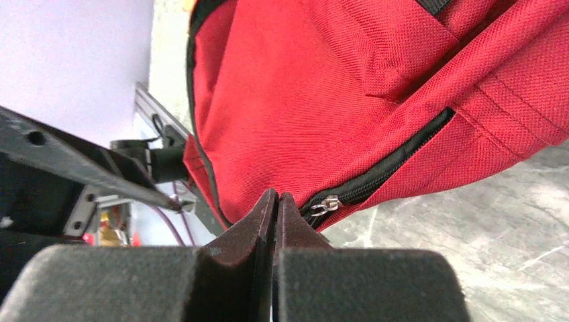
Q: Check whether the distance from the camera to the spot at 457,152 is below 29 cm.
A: Yes
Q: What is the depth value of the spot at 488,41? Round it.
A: 12 cm
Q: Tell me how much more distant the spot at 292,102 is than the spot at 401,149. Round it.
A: 9 cm
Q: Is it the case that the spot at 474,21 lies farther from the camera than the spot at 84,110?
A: No
